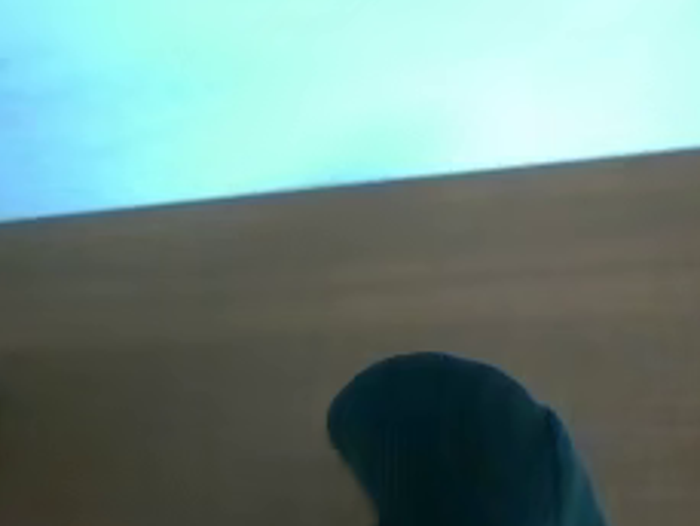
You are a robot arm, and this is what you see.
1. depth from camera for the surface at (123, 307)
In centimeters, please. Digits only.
82
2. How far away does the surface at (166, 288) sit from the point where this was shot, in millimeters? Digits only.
816
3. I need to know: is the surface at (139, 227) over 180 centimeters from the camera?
No.
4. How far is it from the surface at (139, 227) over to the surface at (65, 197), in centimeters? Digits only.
9
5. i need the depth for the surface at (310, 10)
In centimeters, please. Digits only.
69
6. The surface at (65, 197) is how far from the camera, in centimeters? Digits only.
91
